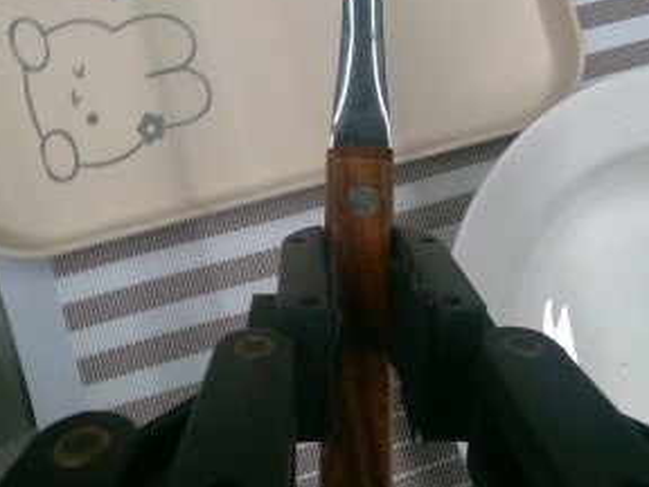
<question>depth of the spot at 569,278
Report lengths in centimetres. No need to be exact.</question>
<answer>Around 21 cm.</answer>
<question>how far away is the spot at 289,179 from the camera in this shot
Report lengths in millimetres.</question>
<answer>Around 207 mm.</answer>
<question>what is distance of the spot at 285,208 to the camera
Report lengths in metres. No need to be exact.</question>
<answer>Around 0.21 m.</answer>
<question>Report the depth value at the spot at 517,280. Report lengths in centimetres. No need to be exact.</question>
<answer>Around 20 cm.</answer>
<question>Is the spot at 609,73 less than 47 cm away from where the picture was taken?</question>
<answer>Yep.</answer>
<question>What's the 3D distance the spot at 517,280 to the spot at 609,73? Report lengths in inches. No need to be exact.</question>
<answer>Around 5 in.</answer>
